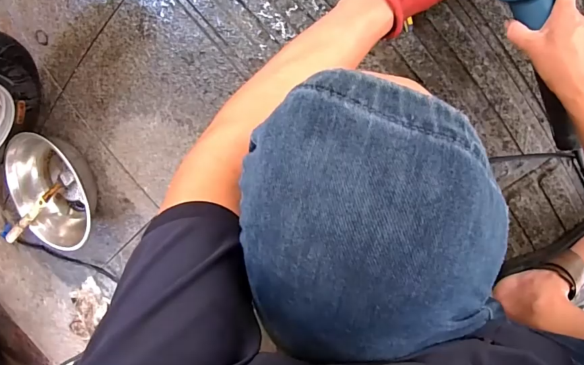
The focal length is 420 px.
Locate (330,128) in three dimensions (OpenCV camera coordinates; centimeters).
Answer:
(1.5, -2.1, 16.0)

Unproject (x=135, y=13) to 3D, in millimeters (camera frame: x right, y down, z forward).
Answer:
(-251, -264, 586)

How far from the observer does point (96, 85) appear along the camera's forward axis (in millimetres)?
660

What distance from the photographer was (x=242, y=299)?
23.9cm

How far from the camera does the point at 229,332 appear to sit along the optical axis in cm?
21.9

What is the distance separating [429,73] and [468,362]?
0.39 metres

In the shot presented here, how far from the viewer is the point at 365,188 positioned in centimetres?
14.4

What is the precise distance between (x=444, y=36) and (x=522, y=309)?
406 millimetres

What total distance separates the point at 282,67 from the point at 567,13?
29.0cm

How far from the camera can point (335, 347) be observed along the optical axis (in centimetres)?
20.7

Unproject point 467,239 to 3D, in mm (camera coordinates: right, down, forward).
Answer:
(67, 22, 147)

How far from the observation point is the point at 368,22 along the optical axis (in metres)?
0.34

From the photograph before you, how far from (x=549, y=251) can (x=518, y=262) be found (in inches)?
2.25

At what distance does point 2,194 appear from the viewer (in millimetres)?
874

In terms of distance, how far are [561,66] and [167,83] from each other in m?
0.55

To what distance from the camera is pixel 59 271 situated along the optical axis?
94.1 cm

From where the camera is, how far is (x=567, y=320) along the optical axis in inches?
17.25

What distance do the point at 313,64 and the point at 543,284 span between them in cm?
45.8
